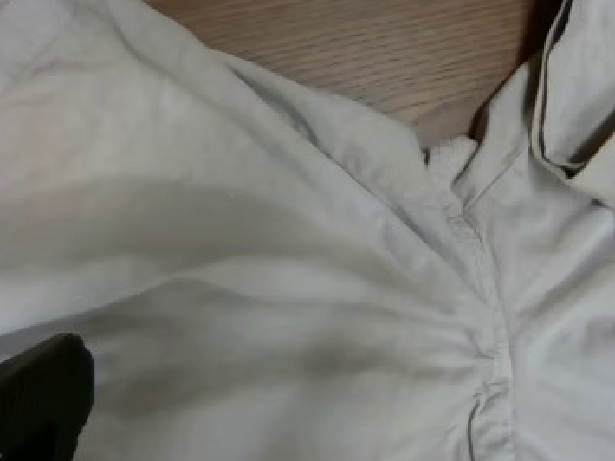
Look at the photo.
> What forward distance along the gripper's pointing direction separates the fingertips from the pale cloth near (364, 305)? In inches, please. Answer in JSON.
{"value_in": 6.0}
